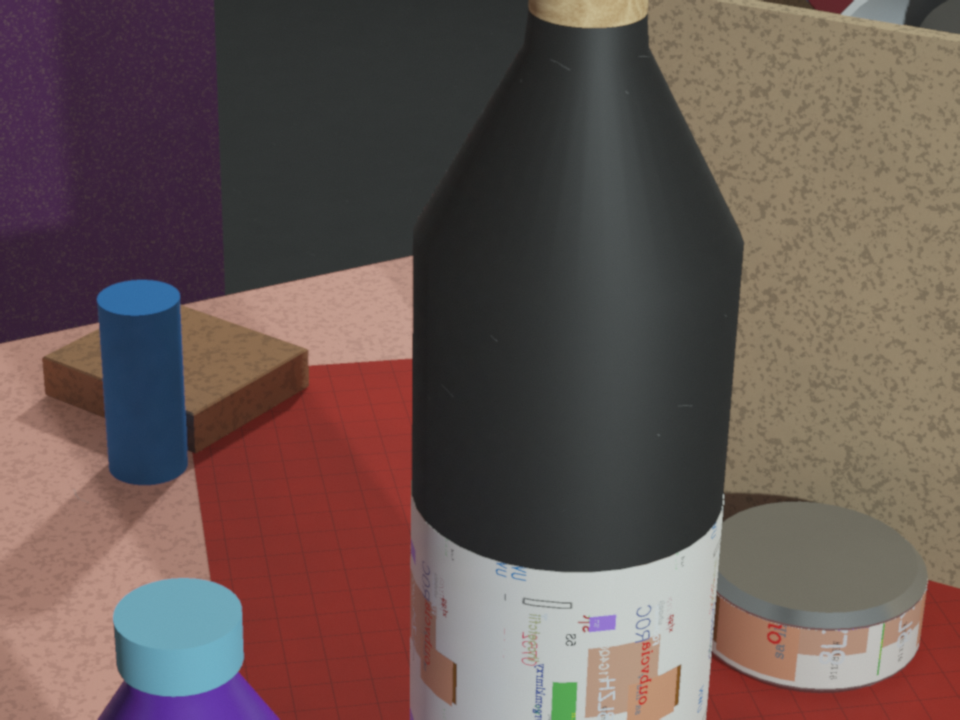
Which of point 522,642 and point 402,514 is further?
point 402,514

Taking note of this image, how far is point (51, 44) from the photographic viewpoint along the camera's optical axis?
2011 millimetres

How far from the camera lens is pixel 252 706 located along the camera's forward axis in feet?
1.698

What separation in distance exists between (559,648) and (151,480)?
1.200ft

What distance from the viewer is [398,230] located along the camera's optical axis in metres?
3.212

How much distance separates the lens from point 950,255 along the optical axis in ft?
2.608

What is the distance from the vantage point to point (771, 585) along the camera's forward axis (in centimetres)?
78.5

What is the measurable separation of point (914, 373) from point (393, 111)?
2.882 m

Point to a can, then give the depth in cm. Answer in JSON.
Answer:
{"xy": [816, 597], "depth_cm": 77.9}

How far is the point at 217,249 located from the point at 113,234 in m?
0.116

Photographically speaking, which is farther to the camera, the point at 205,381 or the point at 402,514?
the point at 205,381

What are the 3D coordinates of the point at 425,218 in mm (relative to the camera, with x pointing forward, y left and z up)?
(566, 14, 37)

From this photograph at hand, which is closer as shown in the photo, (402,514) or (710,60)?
(710,60)

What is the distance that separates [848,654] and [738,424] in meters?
0.125

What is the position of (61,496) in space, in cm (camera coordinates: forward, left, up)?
(90.0, 17.4, -5.7)

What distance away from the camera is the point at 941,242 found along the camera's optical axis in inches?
31.28

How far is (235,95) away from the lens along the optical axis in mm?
3709

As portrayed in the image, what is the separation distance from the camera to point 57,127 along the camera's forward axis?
2.048 m
